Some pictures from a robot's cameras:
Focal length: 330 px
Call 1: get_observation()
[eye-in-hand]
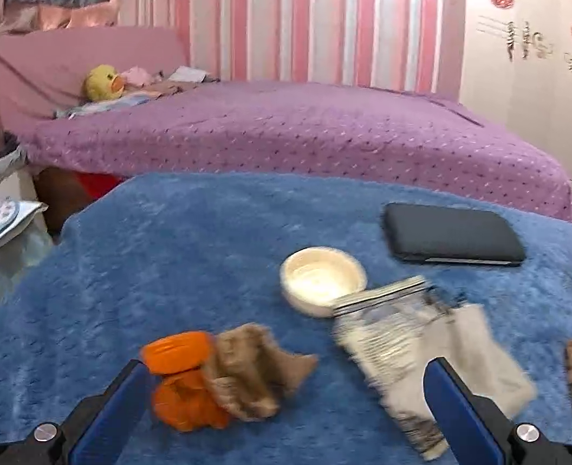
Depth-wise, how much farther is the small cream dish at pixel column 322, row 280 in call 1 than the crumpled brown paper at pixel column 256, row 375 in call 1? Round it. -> About 9 cm
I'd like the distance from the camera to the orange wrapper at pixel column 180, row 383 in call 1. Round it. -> About 15 cm
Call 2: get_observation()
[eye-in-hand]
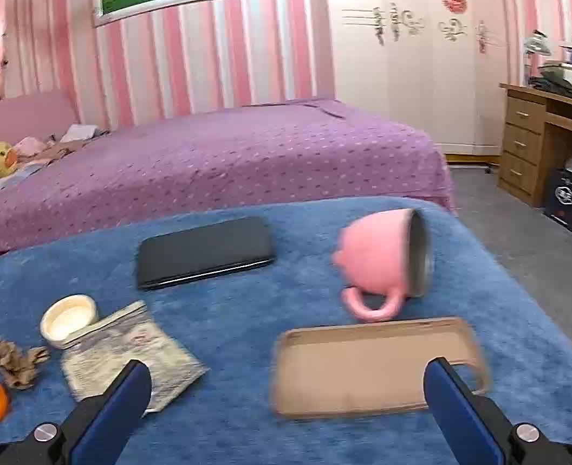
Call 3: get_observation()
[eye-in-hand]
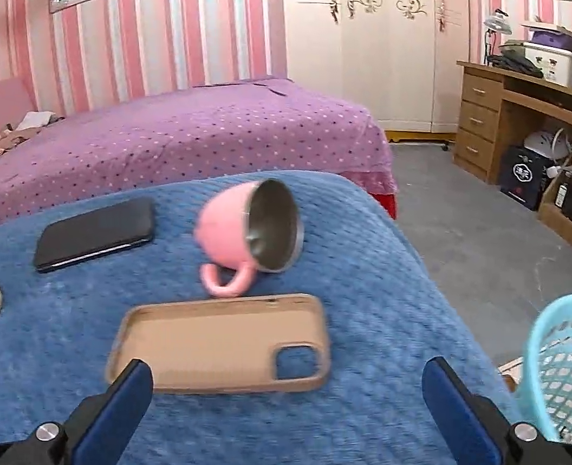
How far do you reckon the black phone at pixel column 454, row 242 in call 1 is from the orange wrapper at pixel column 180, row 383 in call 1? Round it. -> About 27 cm
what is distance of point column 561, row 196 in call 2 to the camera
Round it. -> About 145 cm
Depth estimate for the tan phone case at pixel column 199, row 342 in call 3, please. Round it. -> About 22 cm
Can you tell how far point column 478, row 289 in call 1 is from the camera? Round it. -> About 26 cm
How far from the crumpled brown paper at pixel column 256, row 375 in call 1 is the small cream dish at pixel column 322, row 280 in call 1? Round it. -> About 11 cm
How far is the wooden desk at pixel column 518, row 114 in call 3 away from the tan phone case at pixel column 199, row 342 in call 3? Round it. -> About 214 cm
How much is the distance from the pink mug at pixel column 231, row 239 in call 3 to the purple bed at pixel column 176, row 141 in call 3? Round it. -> About 76 cm
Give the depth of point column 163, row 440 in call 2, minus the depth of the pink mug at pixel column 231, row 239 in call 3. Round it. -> -8 cm
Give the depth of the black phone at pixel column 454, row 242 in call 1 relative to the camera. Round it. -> About 29 cm
